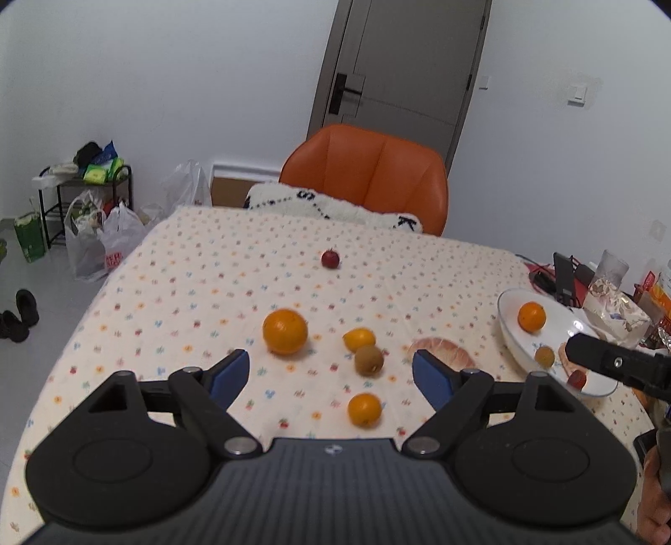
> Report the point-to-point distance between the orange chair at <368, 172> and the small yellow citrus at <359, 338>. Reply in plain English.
Close to 27.1 inches.
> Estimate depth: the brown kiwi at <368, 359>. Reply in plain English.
It's roughly 9.7 inches from the lens.
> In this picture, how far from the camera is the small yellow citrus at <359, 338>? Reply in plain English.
The depth is 10.7 inches.
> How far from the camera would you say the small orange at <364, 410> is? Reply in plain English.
The small orange at <364, 410> sits about 8.2 inches away.
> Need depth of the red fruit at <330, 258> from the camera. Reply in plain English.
That's 15.6 inches.
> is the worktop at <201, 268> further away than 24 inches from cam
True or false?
false
